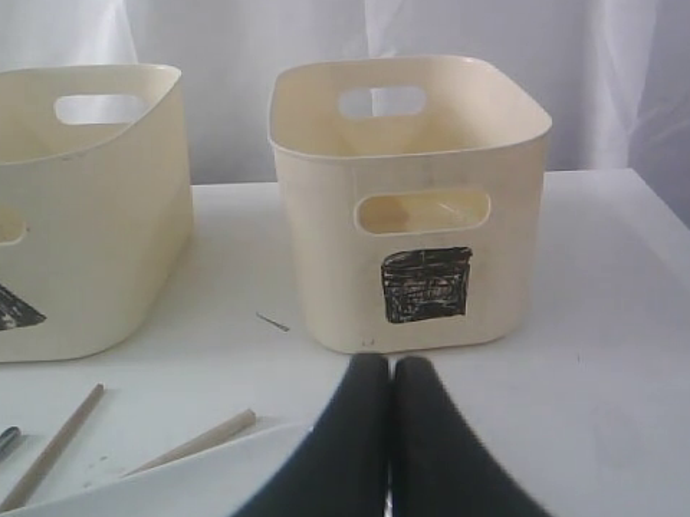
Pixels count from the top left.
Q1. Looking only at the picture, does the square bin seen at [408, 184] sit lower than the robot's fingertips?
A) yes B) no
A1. B

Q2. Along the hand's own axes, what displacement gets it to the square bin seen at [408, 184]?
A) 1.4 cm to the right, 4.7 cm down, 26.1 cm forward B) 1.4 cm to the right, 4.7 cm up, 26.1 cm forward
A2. A

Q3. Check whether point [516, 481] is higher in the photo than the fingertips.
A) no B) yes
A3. A

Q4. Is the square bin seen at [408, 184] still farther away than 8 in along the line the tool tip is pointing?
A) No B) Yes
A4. B

